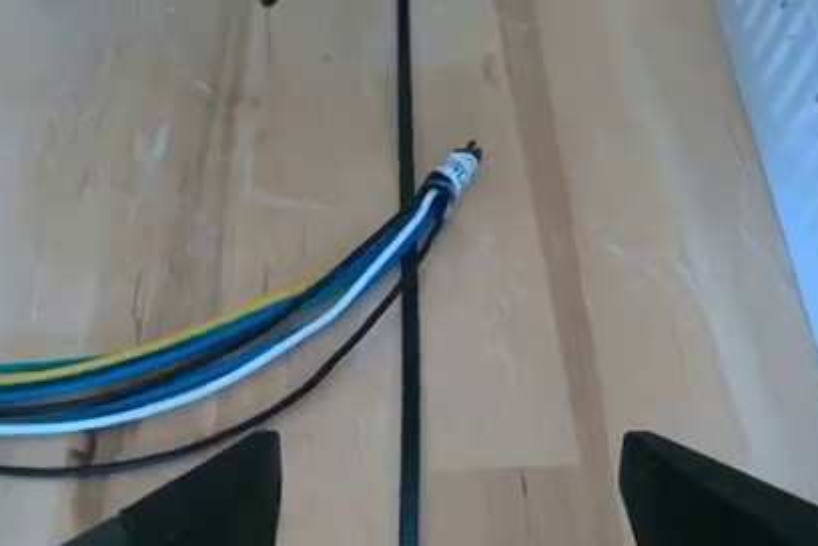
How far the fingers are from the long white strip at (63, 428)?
0.113 m
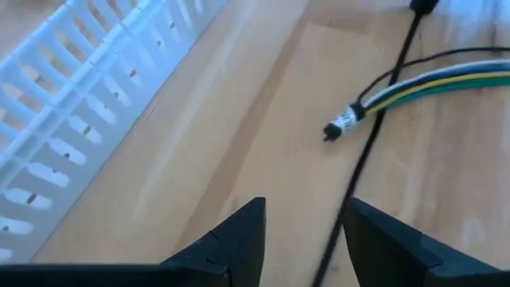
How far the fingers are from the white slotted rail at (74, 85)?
0.132 m
